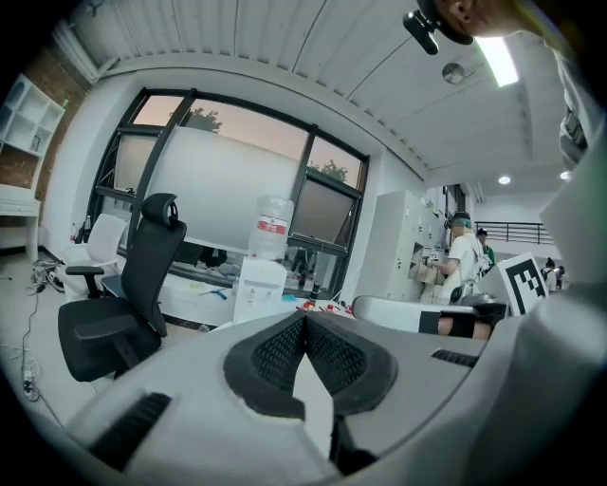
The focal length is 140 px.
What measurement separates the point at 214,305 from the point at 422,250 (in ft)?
7.62

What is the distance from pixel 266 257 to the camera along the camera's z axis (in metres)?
0.96

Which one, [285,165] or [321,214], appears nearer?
[285,165]

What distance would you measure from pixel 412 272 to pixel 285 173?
1.89 meters

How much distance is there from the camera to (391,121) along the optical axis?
1.44 m

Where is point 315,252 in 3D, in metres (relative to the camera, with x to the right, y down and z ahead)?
(0.149, 0.147, 1.878)

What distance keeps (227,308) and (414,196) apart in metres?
2.25

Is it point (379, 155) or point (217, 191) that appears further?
point (379, 155)

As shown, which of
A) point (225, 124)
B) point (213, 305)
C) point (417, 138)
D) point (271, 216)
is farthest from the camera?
point (417, 138)

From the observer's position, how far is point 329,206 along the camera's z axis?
1847 millimetres

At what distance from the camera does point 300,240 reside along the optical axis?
1.65m

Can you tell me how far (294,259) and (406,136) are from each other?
8.077 feet

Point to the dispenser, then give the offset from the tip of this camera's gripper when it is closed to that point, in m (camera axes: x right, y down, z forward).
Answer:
(258, 289), offset (-0.313, 0.276, 0.796)

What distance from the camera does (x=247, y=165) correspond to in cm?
144.9

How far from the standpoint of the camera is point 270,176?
1545 millimetres

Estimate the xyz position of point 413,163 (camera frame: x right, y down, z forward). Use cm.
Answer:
(185.4, -131.6, 191.0)

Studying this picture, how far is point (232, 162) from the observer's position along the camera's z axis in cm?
139.4

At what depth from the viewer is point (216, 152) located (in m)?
1.32
